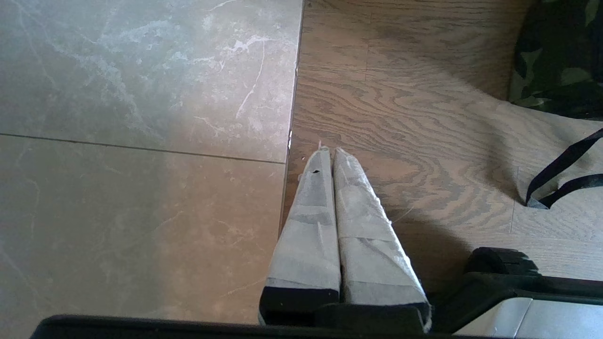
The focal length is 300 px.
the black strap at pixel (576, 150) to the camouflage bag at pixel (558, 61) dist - 6 inches
